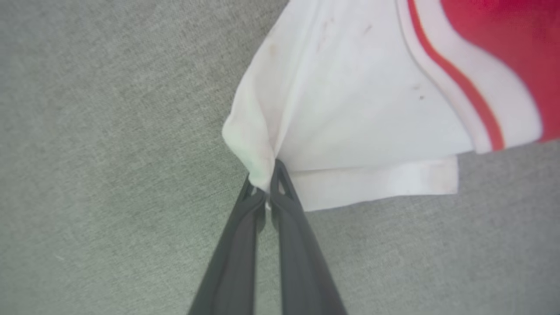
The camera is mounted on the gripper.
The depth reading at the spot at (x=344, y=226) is eleven centimetres.
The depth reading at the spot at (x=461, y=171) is ten centimetres.
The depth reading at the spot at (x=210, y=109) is ten centimetres.
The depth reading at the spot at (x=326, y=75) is nine centimetres.
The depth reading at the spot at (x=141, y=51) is ten centimetres.
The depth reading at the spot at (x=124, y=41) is ten centimetres.
